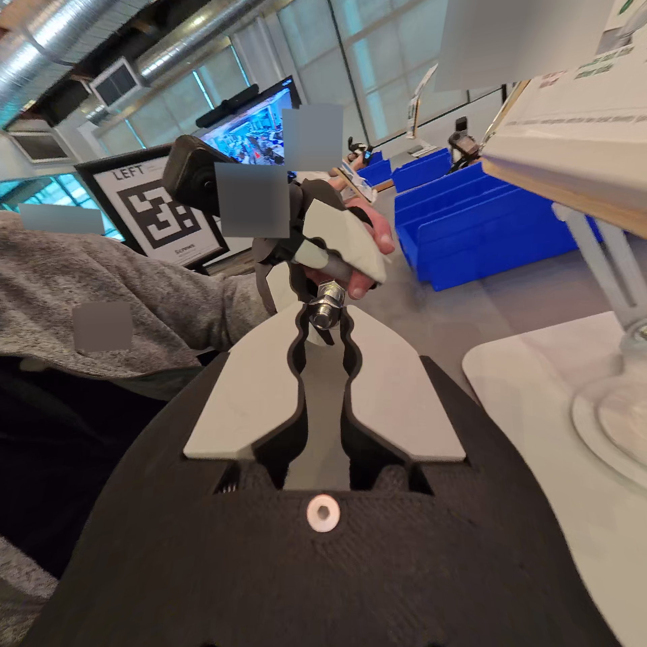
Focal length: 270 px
Tell me the distance from the camera to the framed marker sign at (157, 210). In cm, please. Leave out the unit.
73.5
Between the nut at (324, 304) and the surface at (536, 316), which is nearer the lens?
nut at (324, 304)
depth from camera for the surface at (615, 63)
In cm, please. Leave out the unit.
12.0
Range to the surface at (186, 273) in cm? Leave out the unit.
44.6
Distance of the surface at (622, 213) from the lens in cm? Leave out the unit.
9.1
Work out how much farther the surface at (20, 22) lies from the camera than the surface at (429, 170) does. In cm, please. Leave out the unit.
96.1
In this picture, how far from the camera is the surface at (333, 604) in cm? Leave out the unit.
4.0
